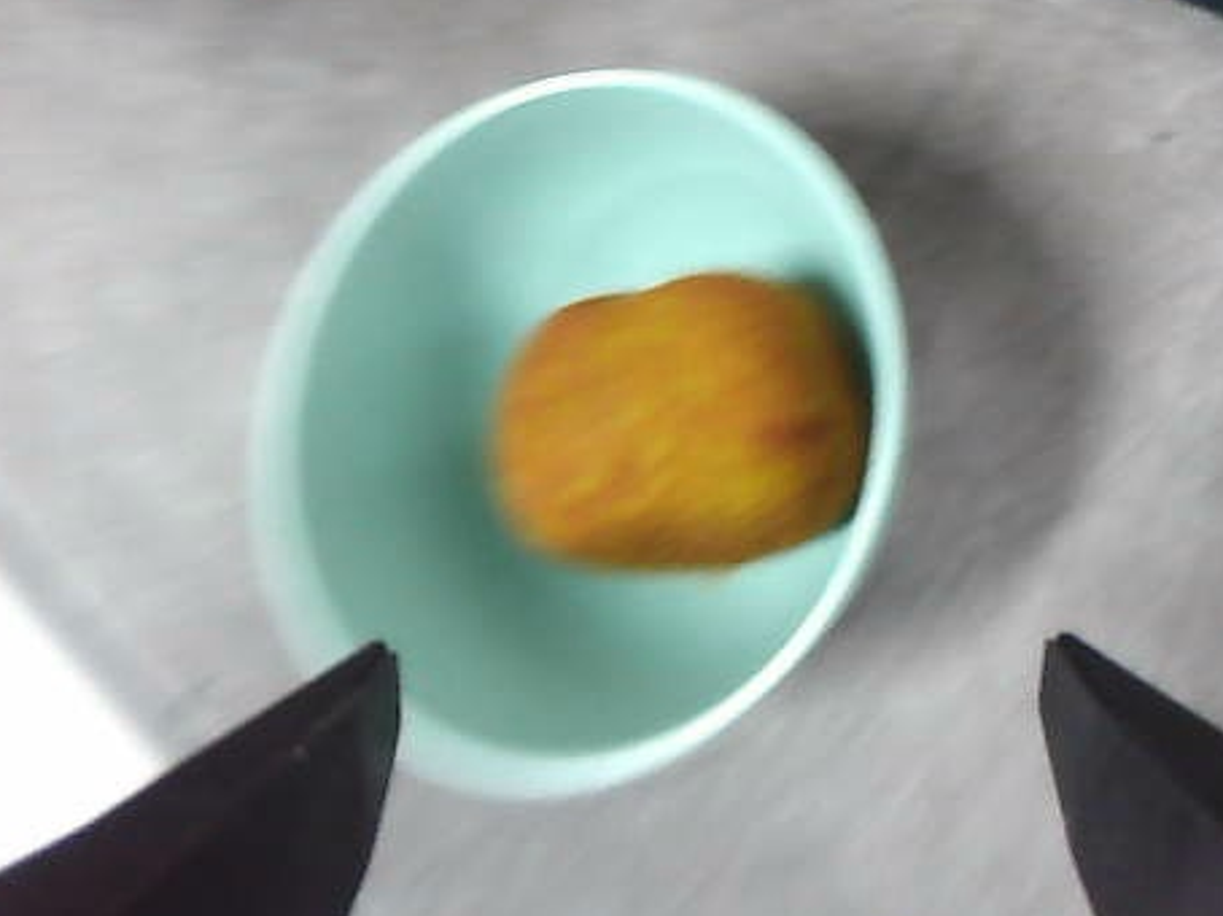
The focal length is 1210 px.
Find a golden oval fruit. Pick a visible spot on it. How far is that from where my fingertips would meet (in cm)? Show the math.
Where the fingertips would meet: at (728, 678), depth: about 12.3 cm
Golden oval fruit: at (685, 421), depth: about 20.6 cm
Forward = object depth - fingertip depth = 20.6 - 12.3 = 8.3 cm
Right of the fingertips: about -0.7 cm
Down from the fingertips: about -2.4 cm
Straight-line distance = sqrt(forward^2 + right^2 + down^2) = sqrt(8.3^2 + (-0.7)^2 + (-2.4)^2) = 8.7 cm
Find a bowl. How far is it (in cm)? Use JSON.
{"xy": [389, 445], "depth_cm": 23.6}
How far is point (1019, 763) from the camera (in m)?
0.22
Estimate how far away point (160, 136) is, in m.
0.33
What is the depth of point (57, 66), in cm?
35.2
